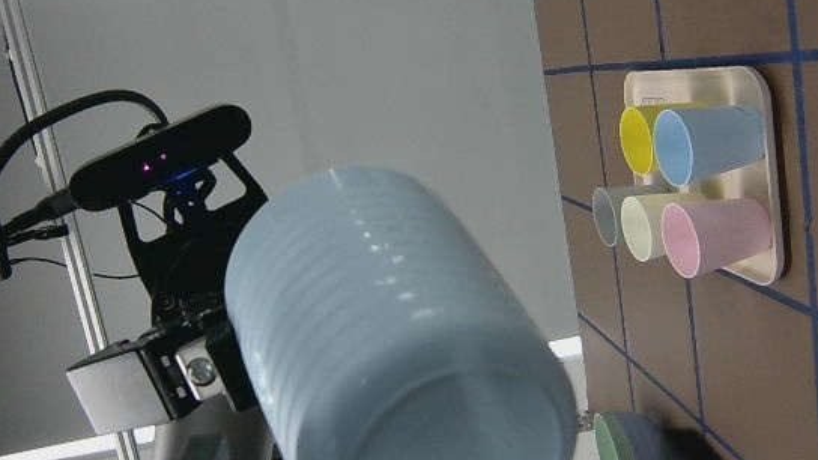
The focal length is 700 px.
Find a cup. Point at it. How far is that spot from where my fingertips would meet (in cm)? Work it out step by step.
Where the fingertips would meet: at (437, 447), depth ≈ 16.0 cm
Cup: at (716, 233), depth ≈ 67.5 cm
Forward = object depth − fingertip depth = 67.5 − 16.0 = 51.5 cm
Right of the fingertips ≈ 30.7 cm
Down from the fingertips ≈ -2.1 cm
Straight-line distance = √(forward² + right² + down²) = √(51.5² + 30.7² + (-2.1)²) = 60.0 cm
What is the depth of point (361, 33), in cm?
224.3
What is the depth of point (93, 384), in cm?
25.1
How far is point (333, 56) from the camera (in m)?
2.25
